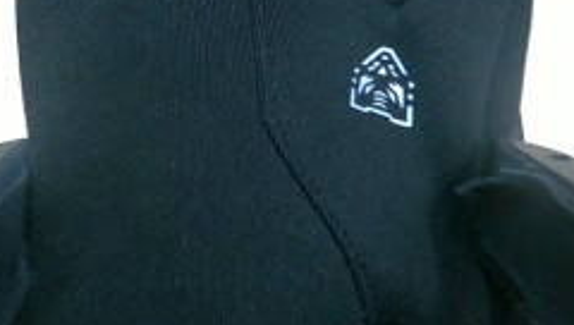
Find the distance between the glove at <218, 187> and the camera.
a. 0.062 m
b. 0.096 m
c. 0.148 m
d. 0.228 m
b.
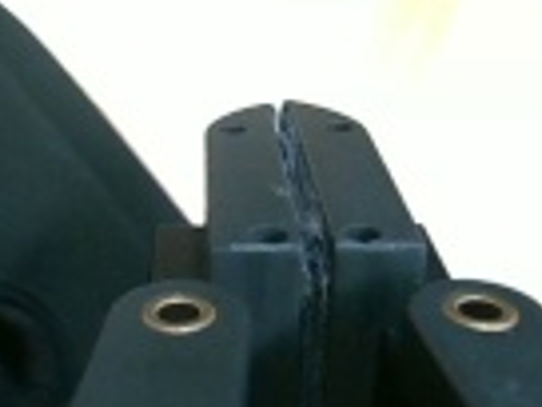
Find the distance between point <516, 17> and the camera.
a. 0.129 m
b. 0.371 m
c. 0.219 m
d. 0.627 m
c.
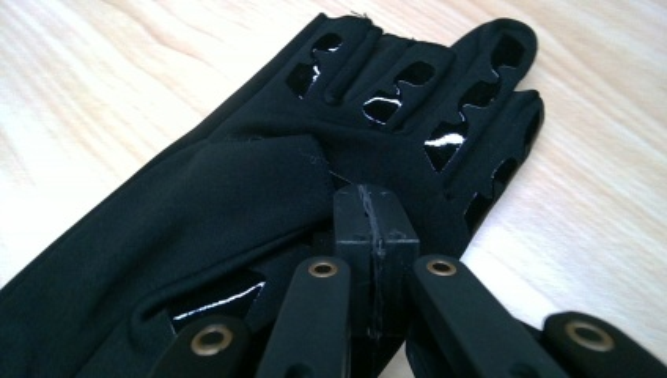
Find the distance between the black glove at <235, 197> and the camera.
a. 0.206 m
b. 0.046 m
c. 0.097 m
c.
